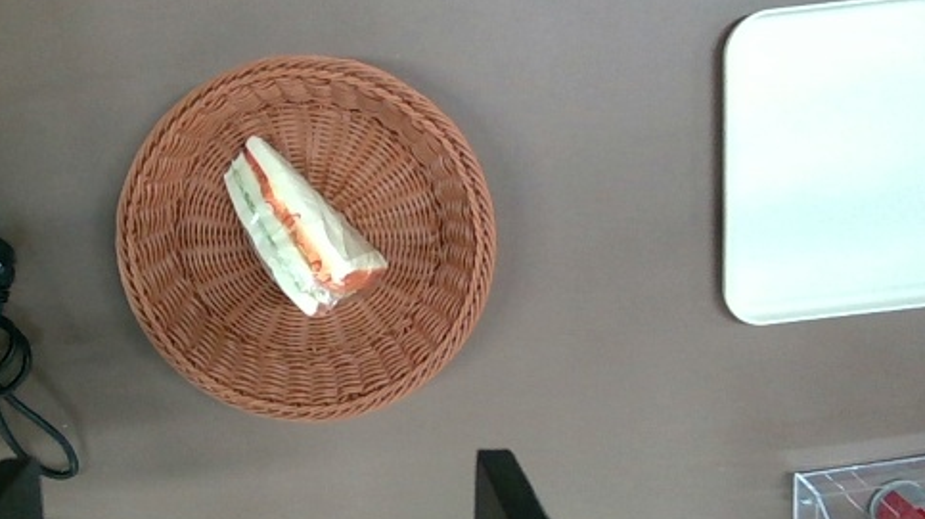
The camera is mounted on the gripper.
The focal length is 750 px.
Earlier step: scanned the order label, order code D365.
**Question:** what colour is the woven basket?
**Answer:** The woven basket is reddish brown.

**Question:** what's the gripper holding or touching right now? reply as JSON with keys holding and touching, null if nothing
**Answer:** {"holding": null, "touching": null}

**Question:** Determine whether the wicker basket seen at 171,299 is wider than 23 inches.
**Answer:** no

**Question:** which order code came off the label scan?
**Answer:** The label scan gave order code D365.

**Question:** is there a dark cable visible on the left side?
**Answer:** Yes, at the left edge.

